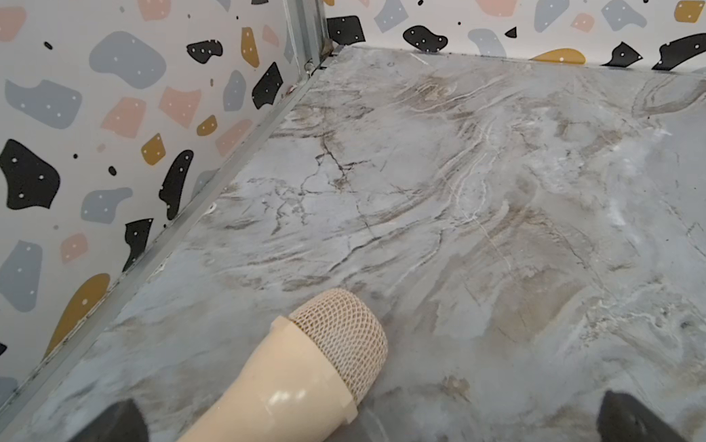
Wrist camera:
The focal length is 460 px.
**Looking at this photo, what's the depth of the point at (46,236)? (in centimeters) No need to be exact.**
Somewhere near 29 cm.

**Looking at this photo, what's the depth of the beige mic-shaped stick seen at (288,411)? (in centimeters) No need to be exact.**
Somewhere near 18 cm.

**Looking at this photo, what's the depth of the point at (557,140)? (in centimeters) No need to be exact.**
Somewhere near 33 cm.

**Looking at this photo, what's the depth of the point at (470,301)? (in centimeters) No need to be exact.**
Somewhere near 24 cm.

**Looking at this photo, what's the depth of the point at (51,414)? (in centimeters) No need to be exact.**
Somewhere near 23 cm.

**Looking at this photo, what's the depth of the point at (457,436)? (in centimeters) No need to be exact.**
Somewhere near 20 cm.

